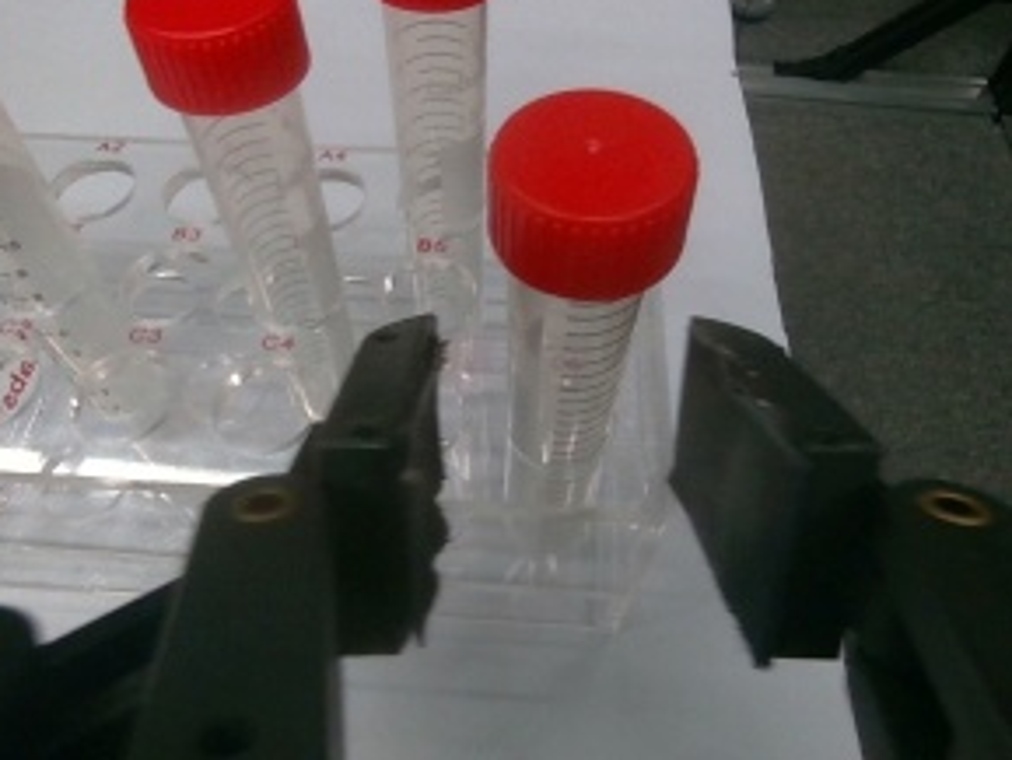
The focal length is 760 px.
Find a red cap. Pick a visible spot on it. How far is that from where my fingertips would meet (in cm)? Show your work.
Where the fingertips would meet: at (545, 383), depth ≈ 11.2 cm
Red cap: at (593, 169), depth ≈ 7.4 cm
Forward = object depth - fingertip depth = 7.4 - 11.2 = -3.8 cm
Right of the fingertips ≈ 0.2 cm
Down from the fingertips ≈ -2.3 cm
Distance = √(forward² + right² + down²) = √((-3.8)² + 0.2² + (-2.3)²) = 4.4 cm
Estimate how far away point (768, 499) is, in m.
0.077
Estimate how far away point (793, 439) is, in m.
0.074
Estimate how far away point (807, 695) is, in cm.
16.3
